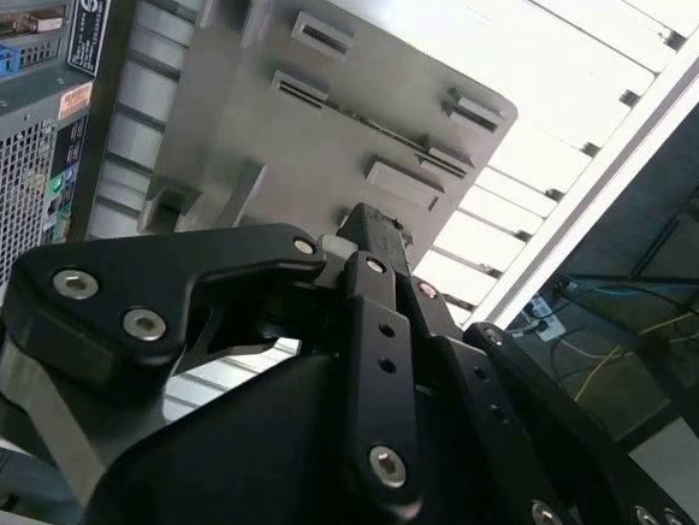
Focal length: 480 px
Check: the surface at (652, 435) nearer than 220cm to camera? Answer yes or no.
yes

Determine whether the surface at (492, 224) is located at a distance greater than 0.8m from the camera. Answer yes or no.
no

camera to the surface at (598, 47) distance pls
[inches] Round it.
12in

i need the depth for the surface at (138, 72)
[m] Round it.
0.32m

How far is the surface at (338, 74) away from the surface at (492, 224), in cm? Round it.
17cm

